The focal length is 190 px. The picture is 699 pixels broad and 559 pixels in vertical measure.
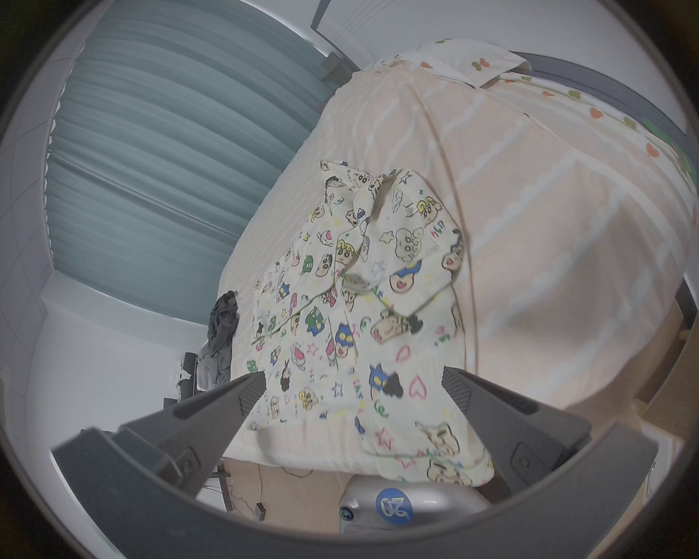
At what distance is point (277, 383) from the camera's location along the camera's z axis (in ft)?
1.207

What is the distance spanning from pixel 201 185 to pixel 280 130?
780mm

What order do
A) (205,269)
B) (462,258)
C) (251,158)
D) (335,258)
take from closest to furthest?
1. (462,258)
2. (335,258)
3. (251,158)
4. (205,269)

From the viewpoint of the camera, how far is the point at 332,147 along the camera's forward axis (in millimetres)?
510

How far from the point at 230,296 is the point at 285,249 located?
19.69 inches

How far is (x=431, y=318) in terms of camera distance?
0.185 meters

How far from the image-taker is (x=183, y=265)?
1.599 m

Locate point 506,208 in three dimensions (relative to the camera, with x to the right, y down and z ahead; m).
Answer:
(0.173, -0.079, 0.161)

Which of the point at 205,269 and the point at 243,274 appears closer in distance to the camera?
the point at 243,274

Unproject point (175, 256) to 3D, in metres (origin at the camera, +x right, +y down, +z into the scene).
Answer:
(-1.765, -0.242, 1.492)

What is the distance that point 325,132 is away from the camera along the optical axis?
59.5 centimetres

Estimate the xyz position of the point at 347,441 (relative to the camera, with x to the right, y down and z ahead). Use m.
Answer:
(-0.001, 0.227, 0.216)

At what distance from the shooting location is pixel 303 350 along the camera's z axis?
0.333 metres

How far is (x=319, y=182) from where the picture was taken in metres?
0.556

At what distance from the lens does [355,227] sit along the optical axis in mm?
320

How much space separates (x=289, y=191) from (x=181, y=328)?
8.589ft

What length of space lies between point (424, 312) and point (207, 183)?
1820 millimetres

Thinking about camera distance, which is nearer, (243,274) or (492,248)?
(492,248)

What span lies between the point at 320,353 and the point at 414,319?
18.1 cm

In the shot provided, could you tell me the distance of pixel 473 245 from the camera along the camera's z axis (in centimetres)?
18.3

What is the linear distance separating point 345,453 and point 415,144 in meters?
0.472

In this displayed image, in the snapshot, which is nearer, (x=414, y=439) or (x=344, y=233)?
(x=414, y=439)

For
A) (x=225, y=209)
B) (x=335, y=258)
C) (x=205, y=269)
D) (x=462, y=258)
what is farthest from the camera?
(x=205, y=269)
